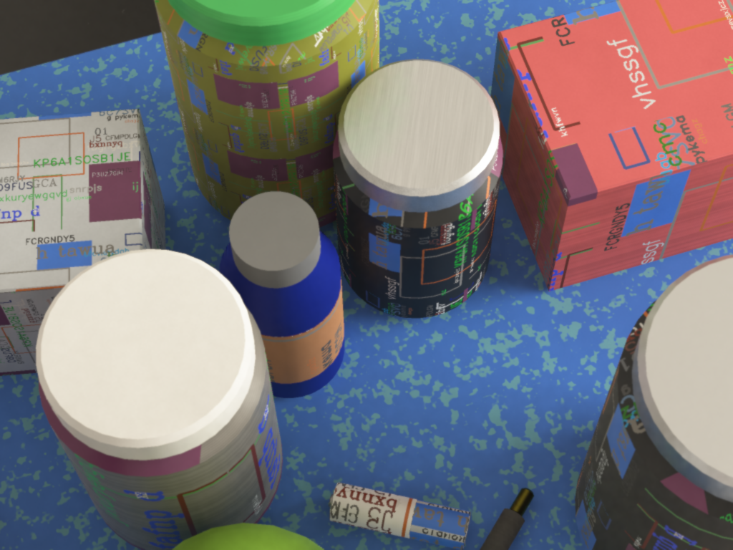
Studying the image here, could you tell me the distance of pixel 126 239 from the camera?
0.533 m

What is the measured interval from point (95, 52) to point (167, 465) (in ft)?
0.815

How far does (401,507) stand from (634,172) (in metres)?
0.146

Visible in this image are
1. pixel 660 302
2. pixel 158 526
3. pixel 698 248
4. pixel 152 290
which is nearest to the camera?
pixel 660 302

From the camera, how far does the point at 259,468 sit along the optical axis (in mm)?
519

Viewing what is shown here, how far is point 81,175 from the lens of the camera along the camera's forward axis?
54.4 cm

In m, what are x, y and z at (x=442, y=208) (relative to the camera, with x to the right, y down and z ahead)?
(0.026, -0.023, 0.520)

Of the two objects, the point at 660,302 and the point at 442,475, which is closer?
the point at 660,302

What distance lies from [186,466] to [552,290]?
192 mm

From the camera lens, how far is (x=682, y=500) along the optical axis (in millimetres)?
440

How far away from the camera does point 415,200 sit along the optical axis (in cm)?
51.3

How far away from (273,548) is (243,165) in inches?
5.92

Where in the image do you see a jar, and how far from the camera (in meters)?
[416,187], 0.509 meters

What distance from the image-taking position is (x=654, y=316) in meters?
0.444

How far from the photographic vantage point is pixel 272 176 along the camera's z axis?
56.8 centimetres

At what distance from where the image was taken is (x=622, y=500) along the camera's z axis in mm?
481

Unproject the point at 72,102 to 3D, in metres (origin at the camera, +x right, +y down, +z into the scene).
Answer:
(-0.124, -0.073, 0.645)

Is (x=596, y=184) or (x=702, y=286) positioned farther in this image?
(x=596, y=184)

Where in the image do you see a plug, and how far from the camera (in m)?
(509,523), 0.552 m
